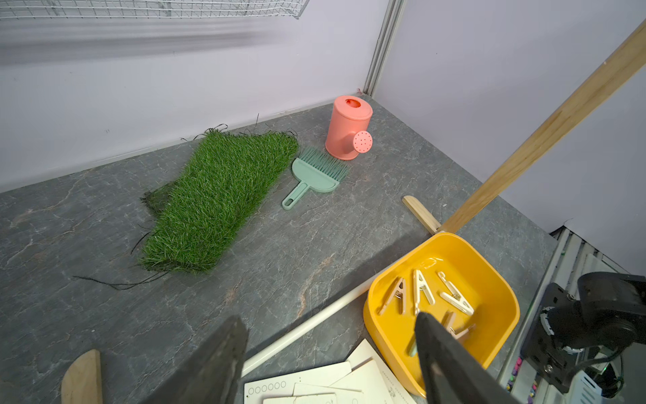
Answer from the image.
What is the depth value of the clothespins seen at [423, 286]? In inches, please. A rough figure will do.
16

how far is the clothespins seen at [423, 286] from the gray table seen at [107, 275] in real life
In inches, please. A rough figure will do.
20

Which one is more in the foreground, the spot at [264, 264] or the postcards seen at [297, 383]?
postcards seen at [297, 383]

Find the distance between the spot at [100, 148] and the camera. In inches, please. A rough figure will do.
18

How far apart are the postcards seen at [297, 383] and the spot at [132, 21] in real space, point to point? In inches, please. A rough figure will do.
24

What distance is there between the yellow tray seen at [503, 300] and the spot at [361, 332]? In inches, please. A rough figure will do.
10

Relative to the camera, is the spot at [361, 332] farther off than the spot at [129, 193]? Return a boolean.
False

